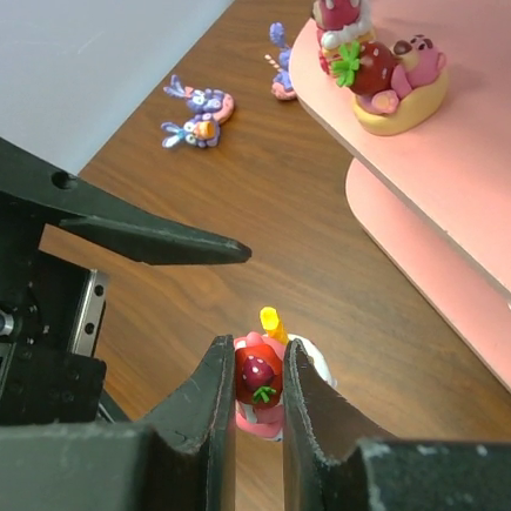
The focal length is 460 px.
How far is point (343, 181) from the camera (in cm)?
55.4
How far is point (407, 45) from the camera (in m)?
0.275
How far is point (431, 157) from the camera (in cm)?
27.8
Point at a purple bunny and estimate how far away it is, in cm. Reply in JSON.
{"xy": [215, 102], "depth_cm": 68.9}
